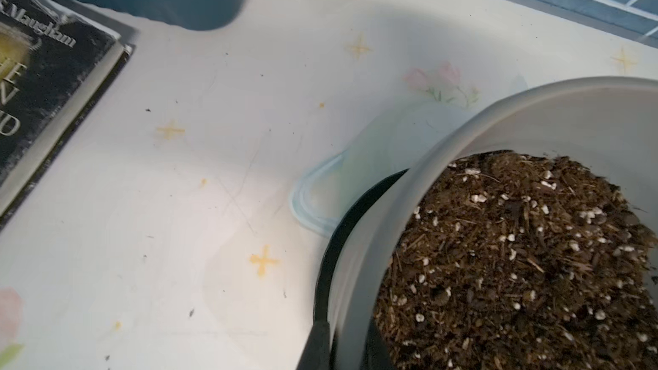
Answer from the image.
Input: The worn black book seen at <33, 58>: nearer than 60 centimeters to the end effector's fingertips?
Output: Yes.
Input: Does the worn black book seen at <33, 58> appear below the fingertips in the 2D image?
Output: No.
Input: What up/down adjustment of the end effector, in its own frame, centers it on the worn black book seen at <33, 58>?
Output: 5.6 centimeters up.
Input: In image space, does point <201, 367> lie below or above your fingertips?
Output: Below.
